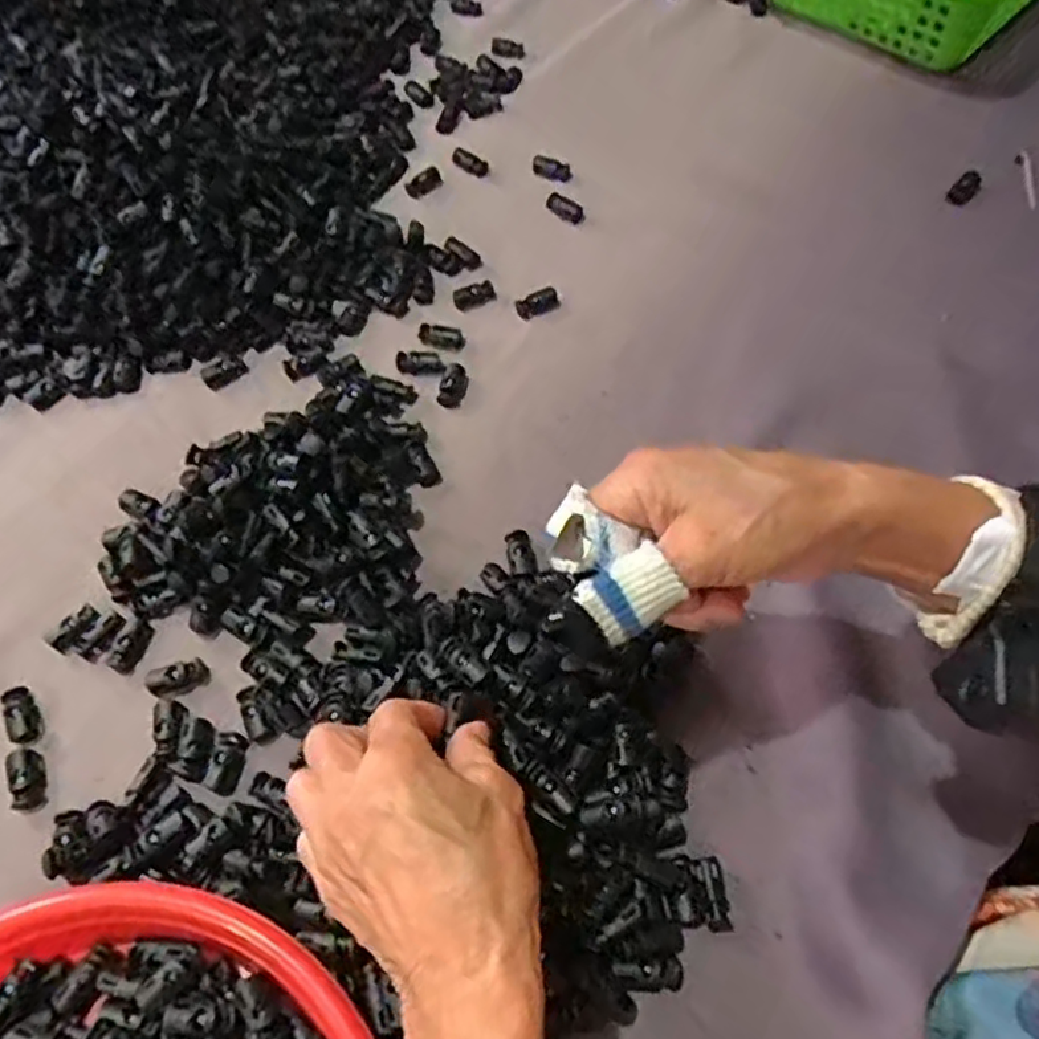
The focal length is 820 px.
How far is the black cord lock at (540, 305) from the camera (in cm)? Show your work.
Endpoints: (516, 312), (558, 294)
Physical span ≈ 3.0 cm
Span in the image = √((558 - 516)² + (312 - 294)²) = 46 px
Depth = focal length · physical span / span in the image = 820 · 3.0 / 46 = 53.5 cm
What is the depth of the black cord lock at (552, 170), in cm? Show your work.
Endpoints: (532, 164), (572, 174)
Physical span ≈ 3.0 cm
Span in the image = √((572 - 532)² + (174 - 164)²) = 41 px
Depth = focal length · physical span / span in the image = 820 · 3.0 / 41 = 60.0 cm
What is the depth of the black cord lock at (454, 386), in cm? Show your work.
Endpoints: (460, 363), (446, 408)
Physical span ≈ 2.9 cm
Span in the image = √((460 - 446)² + (408 - 363)²) = 47 px
Depth = focal length · physical span / span in the image = 820 · 2.9 / 47 = 50.6 cm
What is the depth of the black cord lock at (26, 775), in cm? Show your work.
Endpoints: (23, 746), (29, 812)
Physical span ≈ 3.1 cm
Span in the image = √((29 - 23)² + (812 - 746)²) = 66 px
Depth = focal length · physical span / span in the image = 820 · 3.1 / 66 = 38.5 cm
